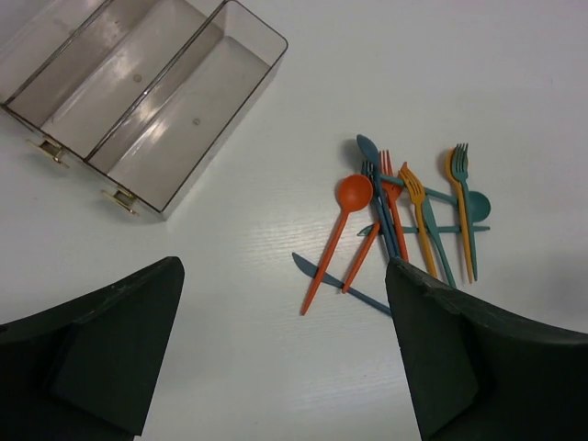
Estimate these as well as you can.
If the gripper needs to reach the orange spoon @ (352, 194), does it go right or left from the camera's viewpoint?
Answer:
right
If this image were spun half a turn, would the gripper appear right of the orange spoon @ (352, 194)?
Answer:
yes
